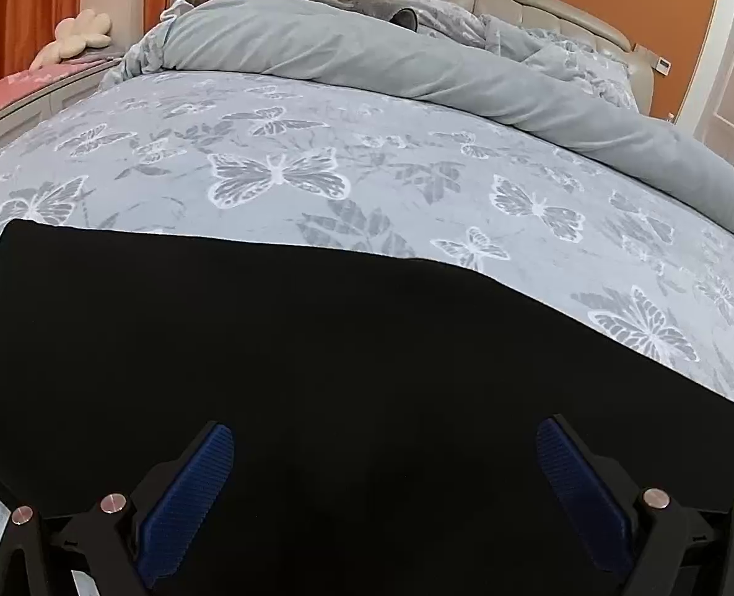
**Question:** What's the depth to the rolled grey duvet near x=384, y=56, in cm?
**Answer:** 70.1 cm

**Question:** How big is the depth gap between point x=138, y=104 and point x=409, y=265, in cm?
**Answer:** 29.1 cm

**Question:** Determine whether point x=100, y=90 is positioned farther from the camera than point x=293, y=115. Return a boolean.
**Answer:** true

**Question:** Which is further off, point x=663, y=103 or point x=160, y=244?
**Answer:** point x=663, y=103

**Question:** Along the viewing direction, how far away is point x=461, y=279, in cm?
**Answer:** 24.1 cm

**Question:** how far away is point x=160, y=244 from the rolled grey duvet near x=384, y=56
Report lengths in cm.
**Answer:** 69.4 cm

**Question:** distance from point x=138, y=104 to point x=100, y=90, in cm?
**Answer:** 38.7 cm

